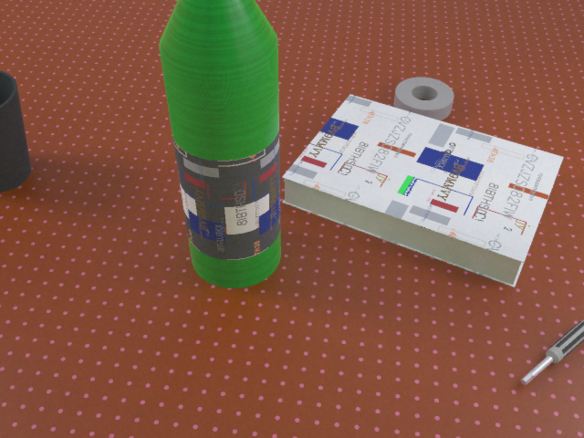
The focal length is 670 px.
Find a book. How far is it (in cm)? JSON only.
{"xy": [425, 186], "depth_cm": 68.0}
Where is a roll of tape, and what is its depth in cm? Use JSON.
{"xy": [426, 91], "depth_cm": 84.4}
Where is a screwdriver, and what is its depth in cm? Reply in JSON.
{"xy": [558, 350], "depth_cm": 56.7}
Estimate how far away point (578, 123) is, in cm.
81.6
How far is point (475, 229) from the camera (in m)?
0.637
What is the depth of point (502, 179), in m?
0.688
